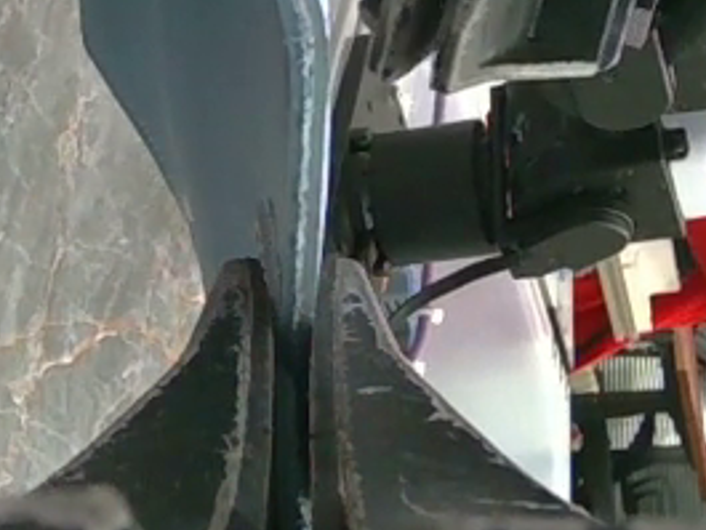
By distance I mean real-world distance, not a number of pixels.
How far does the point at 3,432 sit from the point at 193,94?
0.138m

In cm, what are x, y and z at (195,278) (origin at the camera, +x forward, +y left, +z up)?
(37.7, 5.1, -0.4)

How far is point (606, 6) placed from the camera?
0.252 meters

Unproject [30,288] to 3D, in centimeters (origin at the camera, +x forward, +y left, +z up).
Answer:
(28.8, 8.1, -0.6)

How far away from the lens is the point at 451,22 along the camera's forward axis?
20.4cm

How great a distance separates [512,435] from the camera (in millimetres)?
833

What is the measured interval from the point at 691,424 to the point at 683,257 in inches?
87.11

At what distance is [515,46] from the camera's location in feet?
0.783

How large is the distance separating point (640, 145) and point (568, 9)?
0.697ft

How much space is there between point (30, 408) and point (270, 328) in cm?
18.2

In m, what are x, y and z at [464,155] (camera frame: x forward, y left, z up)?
(0.505, -0.049, 0.049)

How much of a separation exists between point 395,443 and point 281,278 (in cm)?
4.5

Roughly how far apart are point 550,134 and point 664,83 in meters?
0.100

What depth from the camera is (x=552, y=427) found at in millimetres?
1002

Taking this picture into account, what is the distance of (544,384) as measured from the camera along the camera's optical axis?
99.2cm

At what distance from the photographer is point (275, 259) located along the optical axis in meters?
0.134

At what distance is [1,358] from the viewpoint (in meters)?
0.274

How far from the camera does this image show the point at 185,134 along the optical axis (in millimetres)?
170
